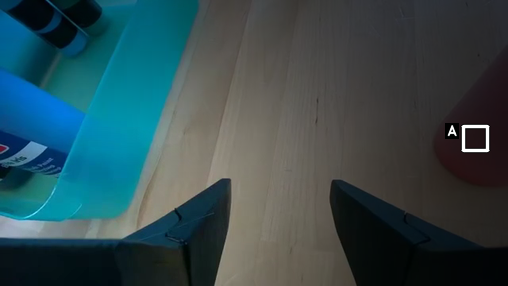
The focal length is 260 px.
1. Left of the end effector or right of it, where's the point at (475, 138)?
right
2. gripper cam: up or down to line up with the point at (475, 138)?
up
